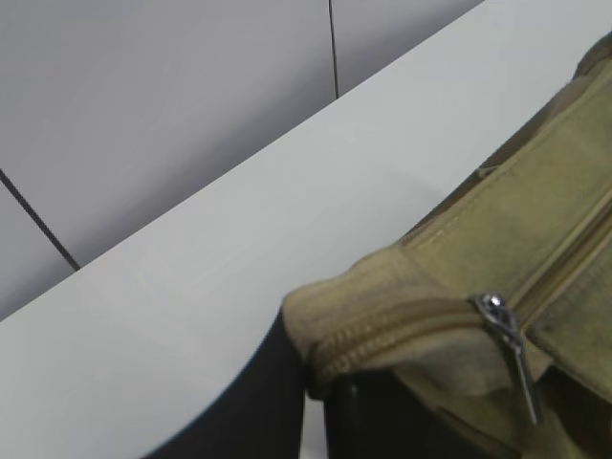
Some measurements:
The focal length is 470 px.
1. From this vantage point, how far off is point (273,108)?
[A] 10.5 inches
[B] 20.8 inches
B
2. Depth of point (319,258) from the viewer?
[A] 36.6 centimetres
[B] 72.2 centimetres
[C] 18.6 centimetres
A
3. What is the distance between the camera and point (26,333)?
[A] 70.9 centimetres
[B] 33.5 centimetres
B
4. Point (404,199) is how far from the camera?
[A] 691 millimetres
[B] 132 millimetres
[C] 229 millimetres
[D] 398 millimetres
D
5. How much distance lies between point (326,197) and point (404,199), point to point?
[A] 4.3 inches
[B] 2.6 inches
B
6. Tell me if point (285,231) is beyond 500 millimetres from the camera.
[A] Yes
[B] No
B
